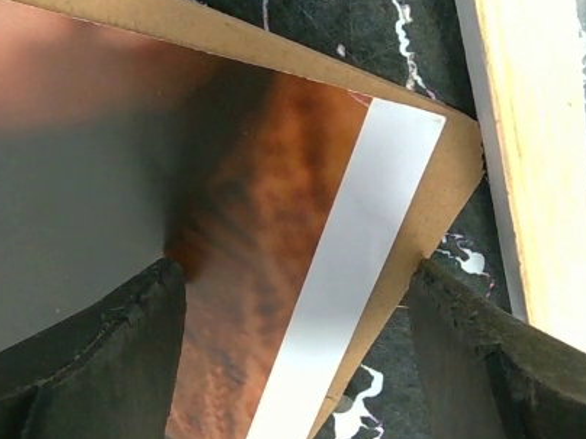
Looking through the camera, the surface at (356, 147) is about 5 in away.
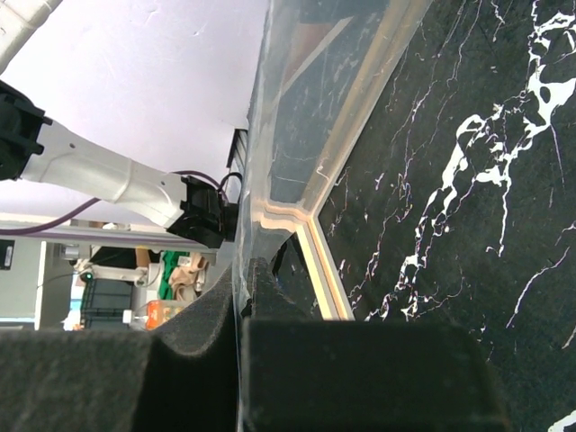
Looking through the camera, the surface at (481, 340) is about 9 in away.
